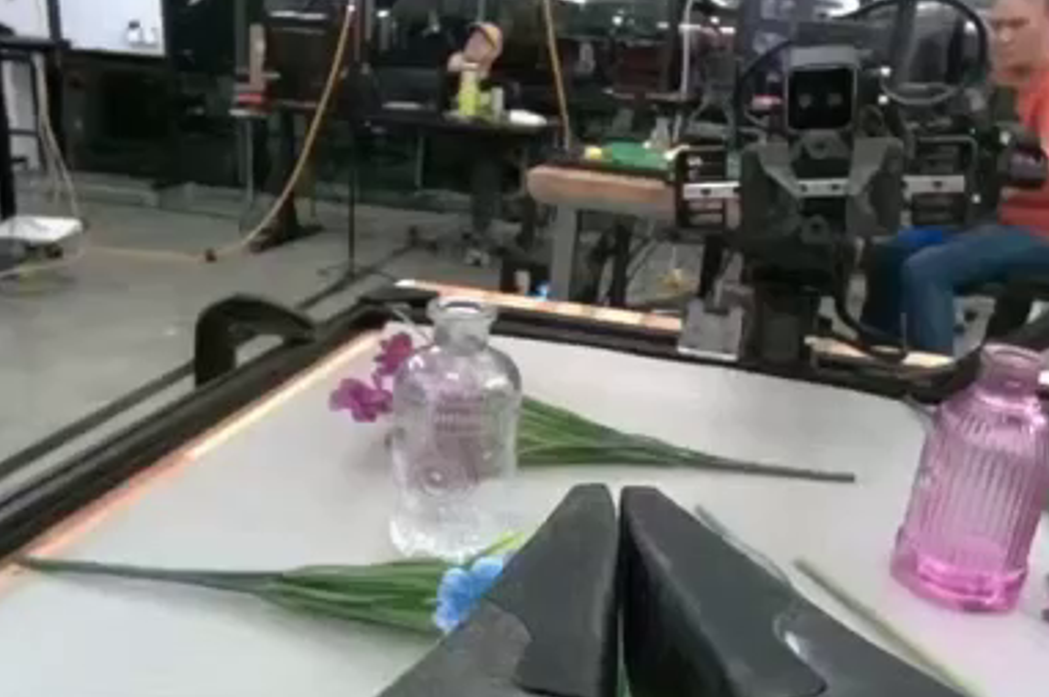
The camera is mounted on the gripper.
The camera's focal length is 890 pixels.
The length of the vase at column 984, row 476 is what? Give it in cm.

~13.4 cm

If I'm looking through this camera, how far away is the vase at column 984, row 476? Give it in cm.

~43.4 cm

